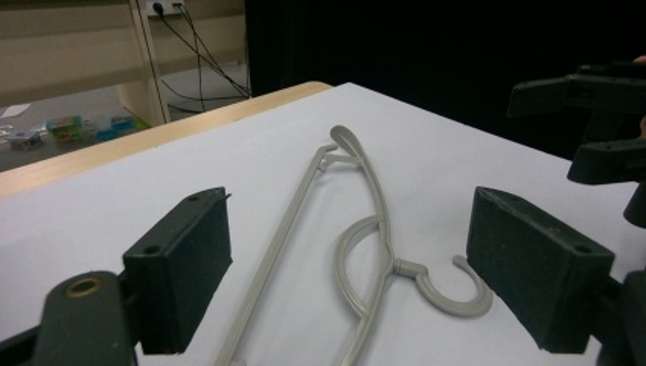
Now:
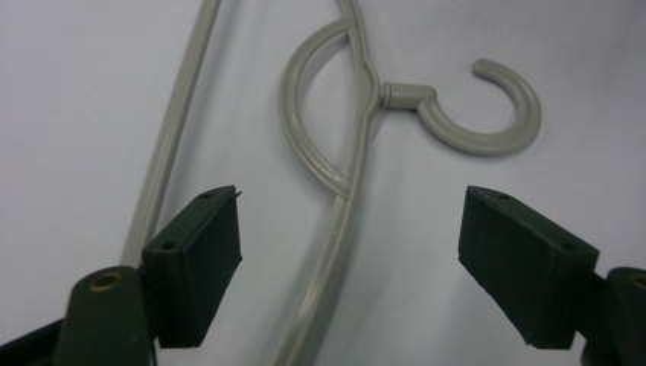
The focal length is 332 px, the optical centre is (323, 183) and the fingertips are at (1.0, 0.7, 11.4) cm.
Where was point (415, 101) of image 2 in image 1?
[414, 272]
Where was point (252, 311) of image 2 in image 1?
out of view
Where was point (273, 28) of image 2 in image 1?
[333, 211]
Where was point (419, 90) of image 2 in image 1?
[417, 267]
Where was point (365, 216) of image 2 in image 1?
[377, 337]
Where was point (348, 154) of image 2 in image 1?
[370, 296]
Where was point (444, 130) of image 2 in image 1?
[430, 294]
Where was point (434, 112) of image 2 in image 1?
[426, 282]
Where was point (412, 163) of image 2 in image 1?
[409, 311]
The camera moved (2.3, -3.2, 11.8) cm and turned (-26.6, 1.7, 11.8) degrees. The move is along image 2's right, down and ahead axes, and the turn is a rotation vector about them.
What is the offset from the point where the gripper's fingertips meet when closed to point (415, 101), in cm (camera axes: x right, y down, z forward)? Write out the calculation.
In image 1: (414, 272)
Lens distortion: small, but the parallax is too slight for a reliable depth
Estimated depth ≈ 17.8 cm
Right of the camera = (x - centre x) × depth / focal length = (415 - 323) × 17.8 / 332 = 4.9 cm
Down from the camera = (y - centre y) × depth / focal length = (101 - 183) × 17.8 / 332 = -4.4 cm
Offset = (right, down, depth) - fingertips = (4.9, -4.4, 17.8) - (1.0, 0.7, 11.4) = (3.9, -5.1, 6.4) cm
Is that point where the fingertips would close? no
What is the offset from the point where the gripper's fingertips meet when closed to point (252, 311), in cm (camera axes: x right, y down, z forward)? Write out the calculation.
In image 1: out of view, so can't triangulate
Estimated depth ≈ 14.1 cm
Right of the camera = (x - centre x) × depth / focal length = (252 - 323) × 14.1 / 332 = -3.0 cm
Down from the camera = (y - centre y) × depth / focal length = (311 - 183) × 14.1 / 332 = 5.4 cm
Offset = (right, down, depth) - fingertips = (-3.0, 5.4, 14.1) - (1.0, 0.7, 11.4) = (-4.0, 4.7, 2.7) cm
Is that point where the fingertips would close? no
